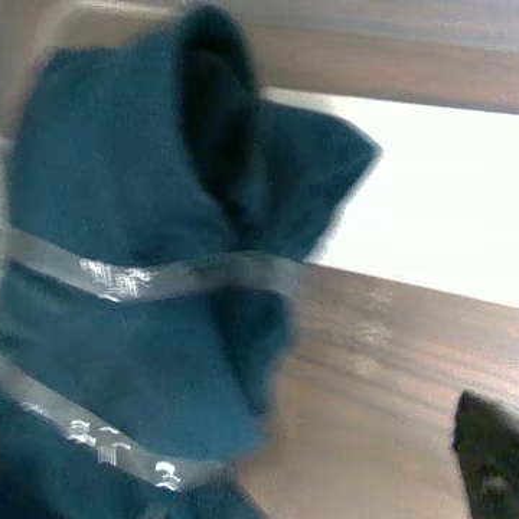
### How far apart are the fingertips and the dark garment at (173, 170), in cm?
7 cm

